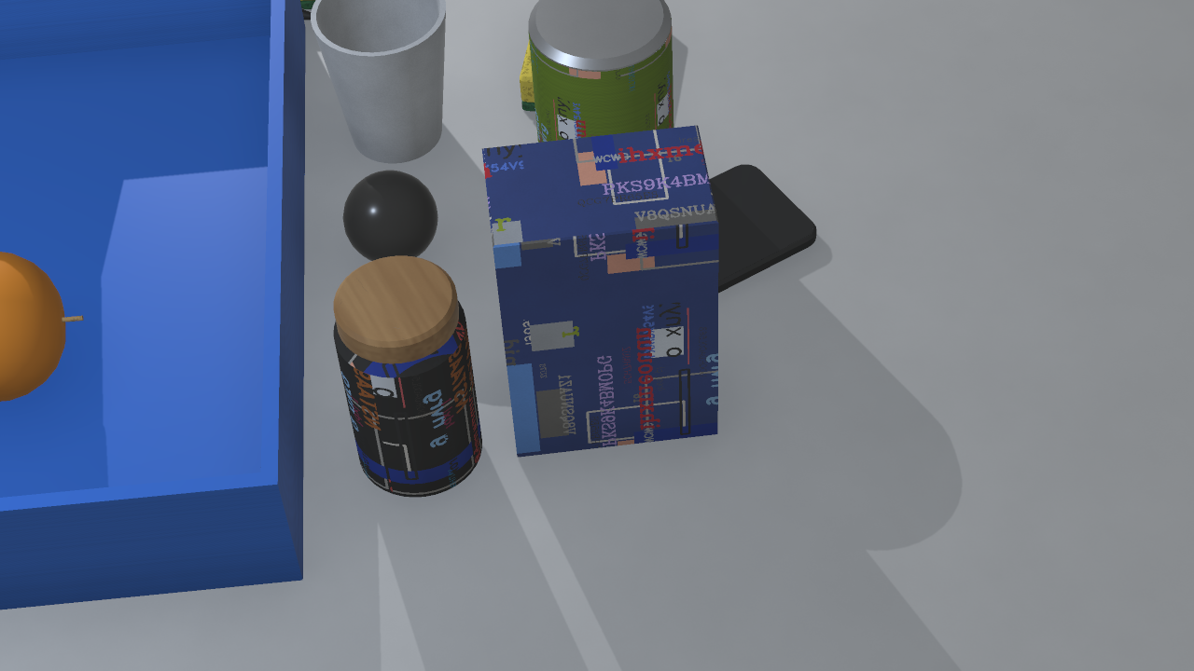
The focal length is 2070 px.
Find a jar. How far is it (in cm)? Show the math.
Pixel: (408, 376)
Endpoints: (345, 389), (471, 363)
Span in the image = √((471 - 345)² + (389 - 363)²) = 129 px
Physical span ≈ 5.9 cm
Depth = focal length × physical span / span in the image = 2070 × 5.9 / 129 = 94.7 cm
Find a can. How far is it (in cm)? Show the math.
Pixel: (601, 67)
Endpoints: (531, 72), (672, 59)
Span in the image = √((672 - 531)² + (72 - 59)²) = 142 px
Physical span ≈ 7.3 cm
Depth = focal length × physical span / span in the image = 2070 × 7.3 / 142 = 106.4 cm
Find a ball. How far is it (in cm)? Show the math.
Pixel: (390, 215)
Endpoints: (343, 218), (437, 210)
Span in the image = √((437 - 343)² + (218 - 210)²) = 94 px
Physical span ≈ 4.9 cm
Depth = focal length × physical span / span in the image = 2070 × 4.9 / 94 = 107.9 cm
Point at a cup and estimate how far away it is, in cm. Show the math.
Pixel: (389, 82)
Endpoints: (332, 81), (443, 81)
Span in the image = 443 - 332 = 111 px
Physical span ≈ 6.0 cm
Depth = focal length × physical span / span in the image = 2070 × 6.0 / 111 = 111.9 cm
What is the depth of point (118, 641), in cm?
95.5
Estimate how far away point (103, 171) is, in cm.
115.7
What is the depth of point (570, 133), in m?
1.081
